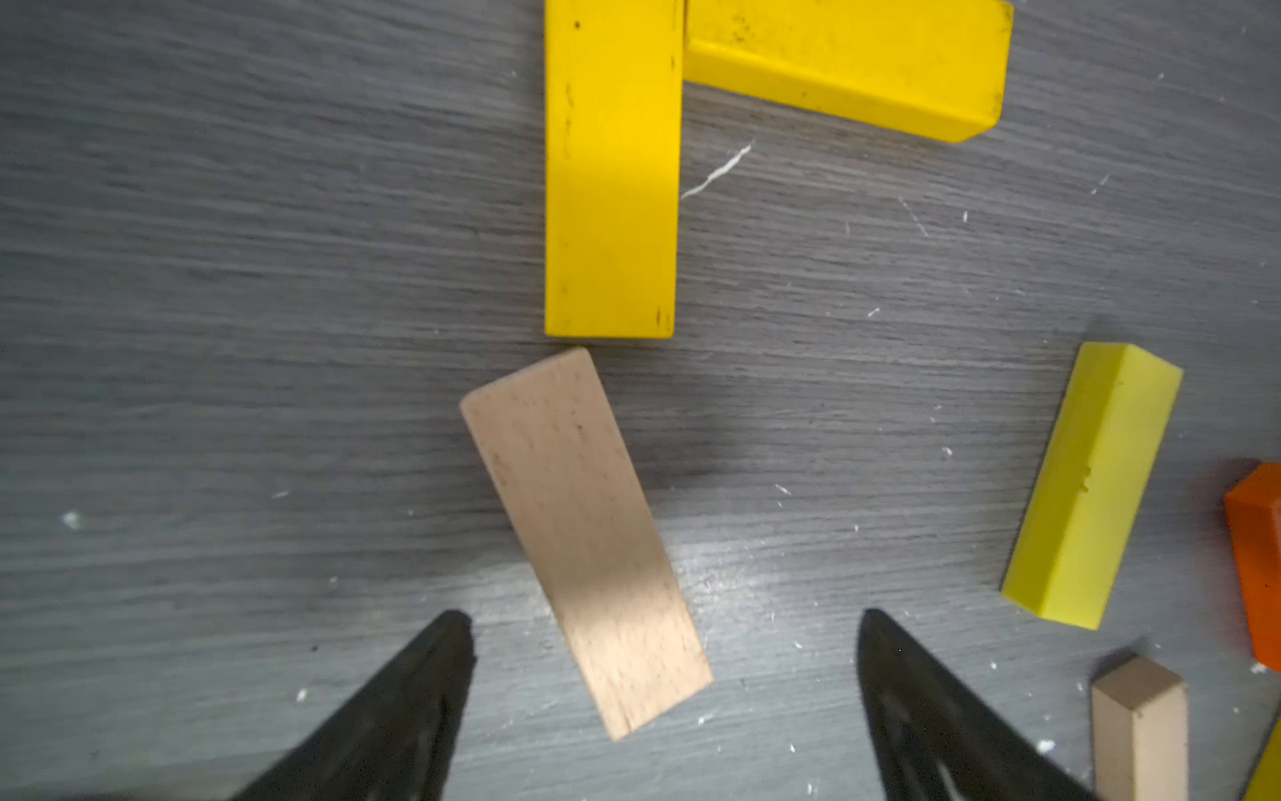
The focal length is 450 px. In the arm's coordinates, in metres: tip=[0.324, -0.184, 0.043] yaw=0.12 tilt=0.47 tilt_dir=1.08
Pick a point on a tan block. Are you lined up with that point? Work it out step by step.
Tan block: at (582, 534)
Where the gripper would land: (645, 622)
Gap right in the image: about -0.014 m
Gap up in the image: about 0.021 m
Image right, in the arm's axes = (cos(yaw), sin(yaw)) = (cos(0.12), sin(0.12)) = (0.993, 0.120)
Image up, in the arm's axes = (-sin(yaw), cos(yaw)) = (-0.120, 0.993)
Move = gap right * image right + gap up * image up = -0.014 * (0.993, 0.120) + 0.021 * (-0.120, 0.993) = (-0.016, 0.019) m
Target = tip + move = (0.324, -0.184) + (-0.016, 0.019) = (0.308, -0.165) m
Distance to move = sqrt((-0.016)^2 + 0.019^2) = 0.025 m
Lined up (within 0.02 m)? 0.025 >= 0.02, so no
